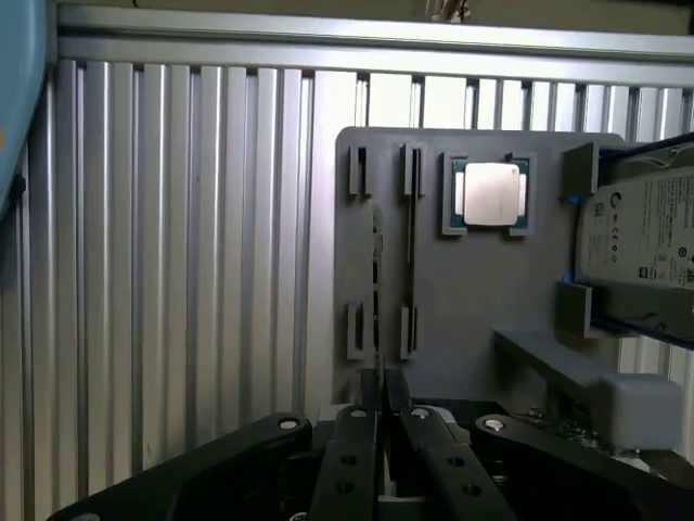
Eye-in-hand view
**Question:** Quick one: depth of the grey fixture at <467, 303> (mm)? Digits only.
**Answer:** 311

**Question:** Quick one: depth of the silver hard drive at <640, 233> (mm)? Digits only.
**Answer:** 241

**Question:** Quick one: depth of the processor at <490, 195> (mm)? Digits only.
**Answer:** 292

**Question:** Quick one: depth of the ram at <410, 250> (mm)? Digits only.
**Answer:** 298

**Question:** Quick one: depth of the spot at <675, 363> (mm)? Digits only.
**Answer:** 329

